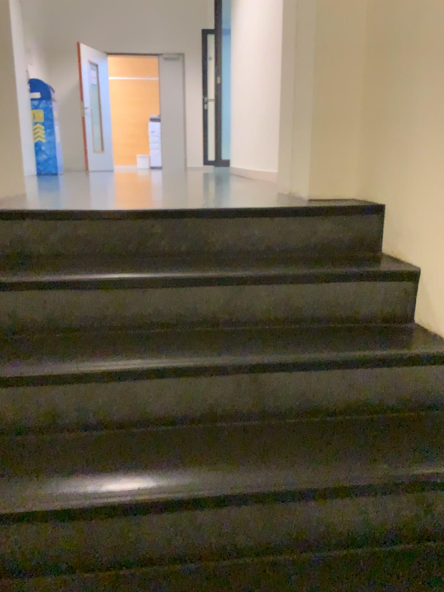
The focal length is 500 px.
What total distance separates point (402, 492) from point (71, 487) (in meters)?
0.70

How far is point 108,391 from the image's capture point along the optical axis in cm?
121

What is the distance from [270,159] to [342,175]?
209 centimetres

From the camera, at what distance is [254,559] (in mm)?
1043

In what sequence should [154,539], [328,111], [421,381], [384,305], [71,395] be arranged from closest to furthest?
[154,539] < [71,395] < [421,381] < [384,305] < [328,111]

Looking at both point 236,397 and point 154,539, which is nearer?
point 154,539

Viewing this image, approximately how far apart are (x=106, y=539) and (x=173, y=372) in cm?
39

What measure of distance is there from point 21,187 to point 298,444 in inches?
67.3

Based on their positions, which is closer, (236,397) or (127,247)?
(236,397)

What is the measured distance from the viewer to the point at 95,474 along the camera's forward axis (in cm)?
106

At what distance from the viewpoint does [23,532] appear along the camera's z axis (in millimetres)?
994

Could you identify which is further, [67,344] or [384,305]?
[384,305]

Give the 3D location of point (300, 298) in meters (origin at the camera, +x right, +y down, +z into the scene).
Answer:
(0.24, 0.03, 1.49)

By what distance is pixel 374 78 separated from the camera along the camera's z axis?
5.69 feet

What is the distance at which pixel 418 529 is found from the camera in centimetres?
107

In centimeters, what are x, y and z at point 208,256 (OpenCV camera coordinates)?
(-4, -11, 165)

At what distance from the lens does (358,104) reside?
1845 millimetres

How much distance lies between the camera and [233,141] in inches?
163

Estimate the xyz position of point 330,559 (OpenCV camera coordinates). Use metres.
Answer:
(0.23, 0.57, 1.04)

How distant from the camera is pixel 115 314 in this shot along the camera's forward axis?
1435 millimetres

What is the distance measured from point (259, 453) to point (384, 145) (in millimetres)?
1111

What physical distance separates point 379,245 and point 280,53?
2247mm

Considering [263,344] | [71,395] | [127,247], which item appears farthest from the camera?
[127,247]
